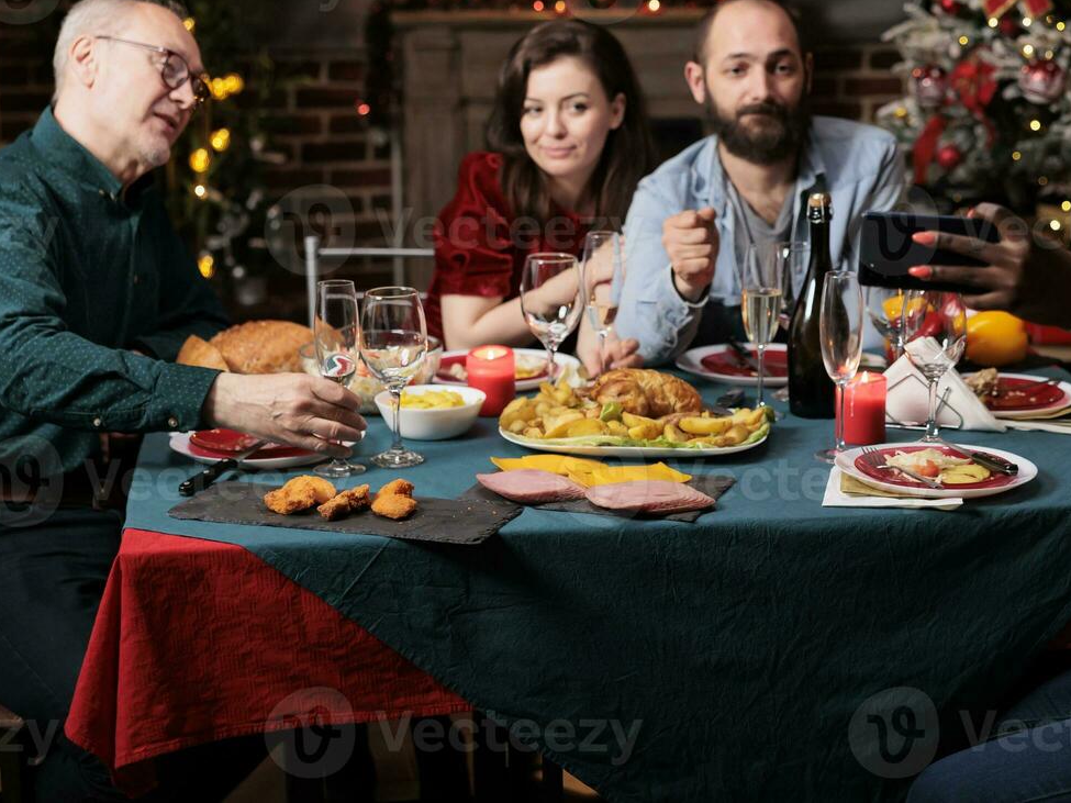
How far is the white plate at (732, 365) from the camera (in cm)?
238.3
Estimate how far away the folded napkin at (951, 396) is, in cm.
205.7
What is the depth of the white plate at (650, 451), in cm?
189.8
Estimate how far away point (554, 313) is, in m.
2.141
